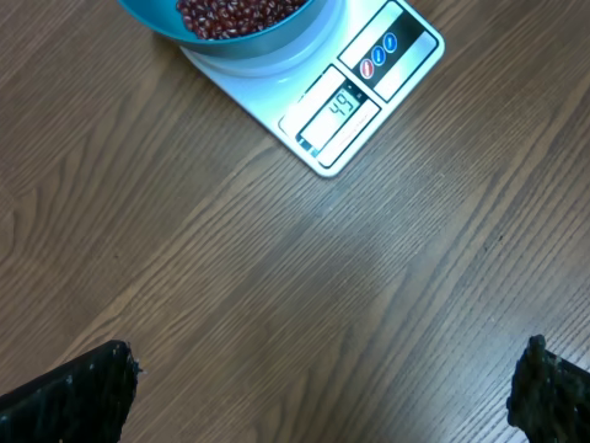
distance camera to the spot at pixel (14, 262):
37.3 cm
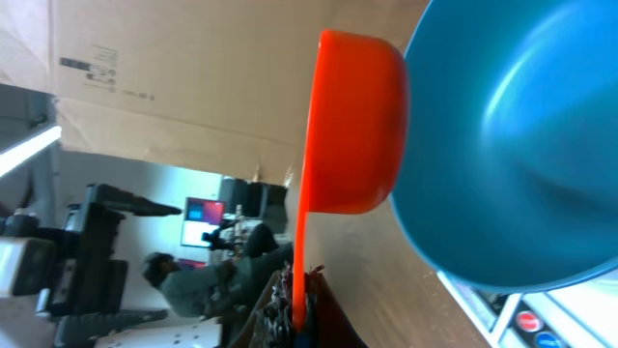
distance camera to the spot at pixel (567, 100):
16.7 cm
